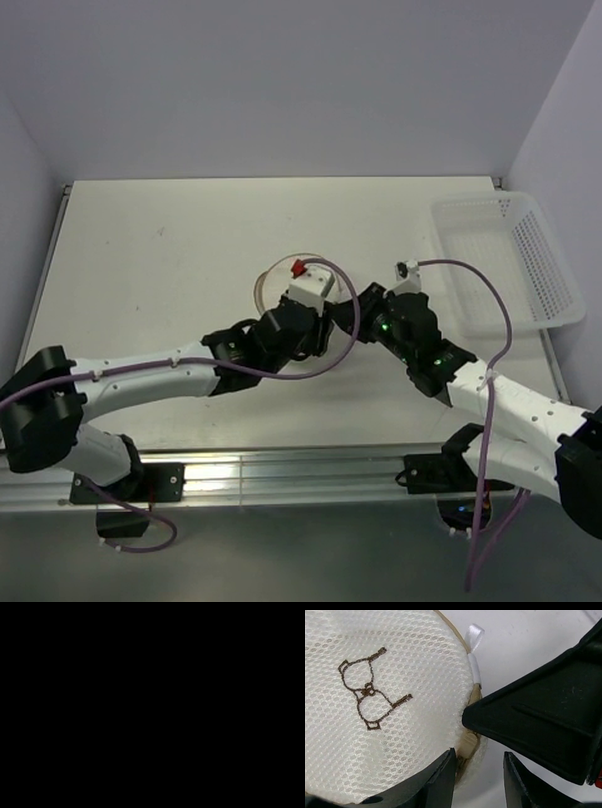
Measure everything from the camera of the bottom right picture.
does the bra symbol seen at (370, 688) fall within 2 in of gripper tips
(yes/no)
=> No.
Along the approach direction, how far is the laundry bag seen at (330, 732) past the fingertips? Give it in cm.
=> 1.5 cm.
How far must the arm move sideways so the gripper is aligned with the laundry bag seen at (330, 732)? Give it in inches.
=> 3.9 in left.
